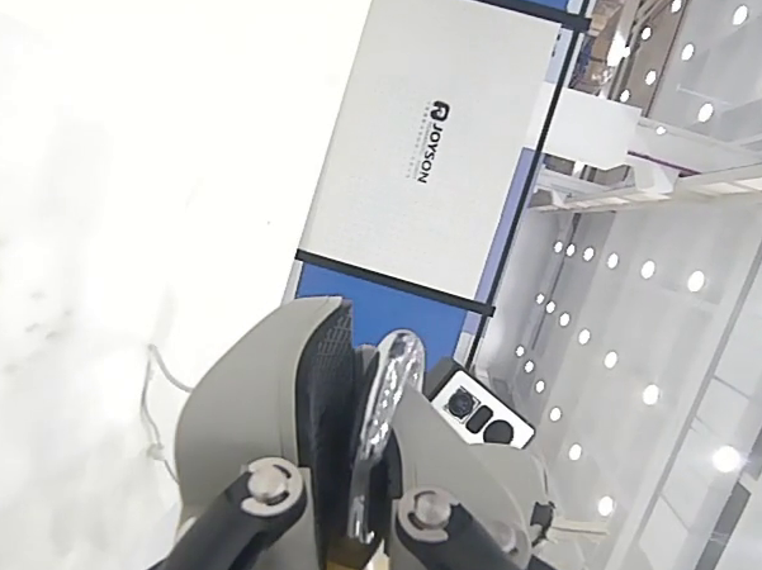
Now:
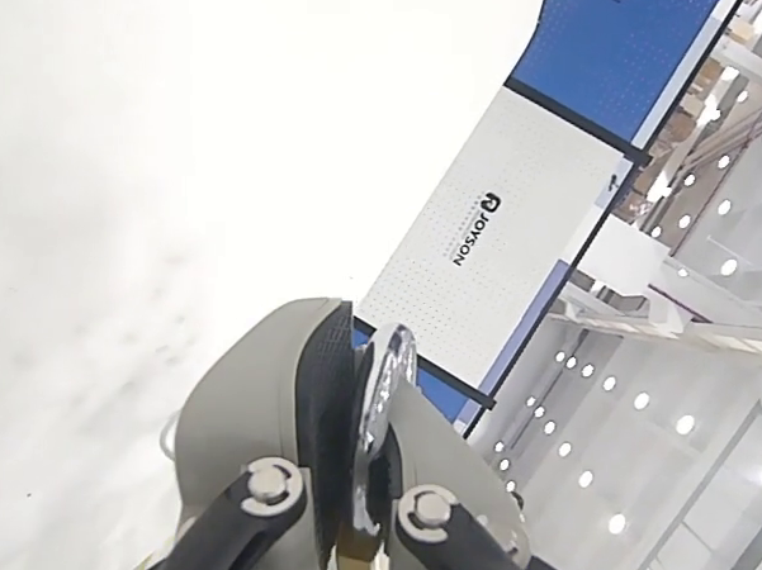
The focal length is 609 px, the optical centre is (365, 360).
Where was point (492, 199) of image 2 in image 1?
[440, 107]
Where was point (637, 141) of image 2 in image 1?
[572, 6]
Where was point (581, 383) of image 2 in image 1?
[585, 267]
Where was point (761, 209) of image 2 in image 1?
[725, 44]
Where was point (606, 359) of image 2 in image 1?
[604, 237]
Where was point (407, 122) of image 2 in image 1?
[254, 51]
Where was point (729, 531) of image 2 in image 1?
[760, 374]
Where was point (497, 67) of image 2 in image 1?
out of view
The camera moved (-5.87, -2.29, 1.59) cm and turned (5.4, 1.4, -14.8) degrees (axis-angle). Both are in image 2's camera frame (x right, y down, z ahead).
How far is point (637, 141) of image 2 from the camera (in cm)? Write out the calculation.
In image 1: (572, 6)
Lens distortion: too large to triangulate
Depth by eye ≈ 245.8 cm
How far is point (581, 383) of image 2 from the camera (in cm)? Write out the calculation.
In image 1: (585, 267)
Lens distortion: small
Without the rotation = (585, 267) rotated by (-5.4, -1.4, 14.8) degrees = (576, 381)
Parallax in x = 576 - 581 = -5 px, too small to triangulate
Depth by eye ≈ 696.4 cm
